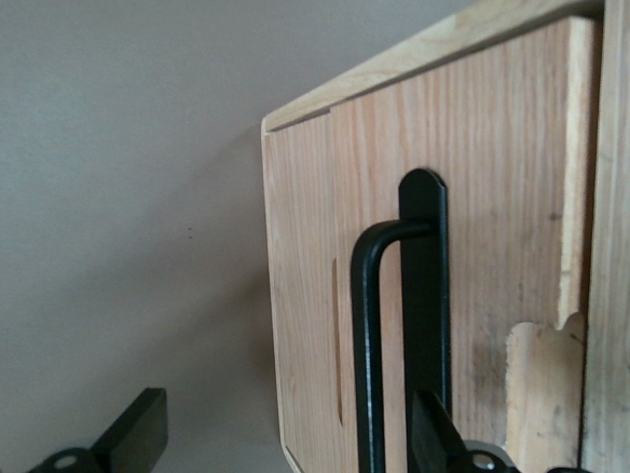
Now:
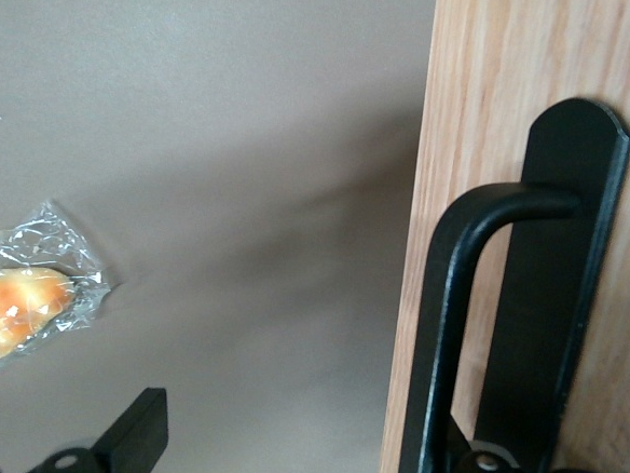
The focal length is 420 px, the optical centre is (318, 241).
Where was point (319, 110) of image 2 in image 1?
[3, 216]
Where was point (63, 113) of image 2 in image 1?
out of view
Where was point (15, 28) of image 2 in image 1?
out of view
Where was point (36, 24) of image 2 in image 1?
out of view
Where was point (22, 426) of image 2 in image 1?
out of view
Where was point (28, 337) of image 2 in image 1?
out of view
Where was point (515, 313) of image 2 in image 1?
moved
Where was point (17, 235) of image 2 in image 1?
out of view
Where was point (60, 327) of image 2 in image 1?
out of view
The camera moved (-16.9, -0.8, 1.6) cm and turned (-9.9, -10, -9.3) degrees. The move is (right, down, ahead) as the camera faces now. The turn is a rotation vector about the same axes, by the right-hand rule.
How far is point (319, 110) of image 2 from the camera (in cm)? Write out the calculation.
Match in image 1: (3, 216)
Lens distortion: small
Corrected for the turn = (3, 216) rotated by (9.9, 10, 9.3) degrees = (110, 106)
Disparity in x = 110 − 319 = -209 px
Pixels from centre = 110 − 318 = -208 px
Depth = (focal length × move right − pixels from centre × move ahead) / disparity = (420 × (-16.9) − (-208) × 1.6) / (-209) = (-7098 − (-332.8)) / (-209) = -6765.2 / (-209) = 32.4 cm
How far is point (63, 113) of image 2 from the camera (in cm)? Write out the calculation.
Match in image 1: out of view, so can't triangulate
Estimated depth ≈ 28.0 cm
